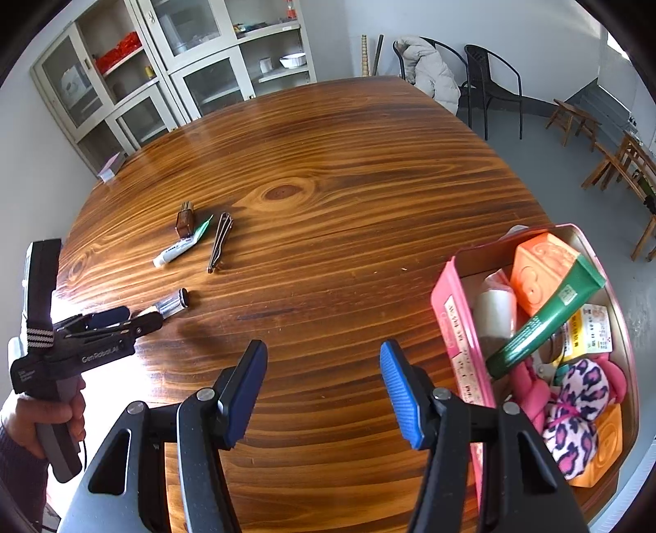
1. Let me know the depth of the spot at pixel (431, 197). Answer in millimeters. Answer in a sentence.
In camera coordinates, the spot at pixel (431, 197) has a depth of 258 millimetres.
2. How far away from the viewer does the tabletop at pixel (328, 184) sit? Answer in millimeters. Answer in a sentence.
From the viewpoint of this photo, the tabletop at pixel (328, 184) is 288 millimetres away.
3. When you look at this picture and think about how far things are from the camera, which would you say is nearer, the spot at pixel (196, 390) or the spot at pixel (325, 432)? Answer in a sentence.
When the spot at pixel (196, 390) and the spot at pixel (325, 432) are compared by distance to the camera, the closer is the spot at pixel (325, 432).
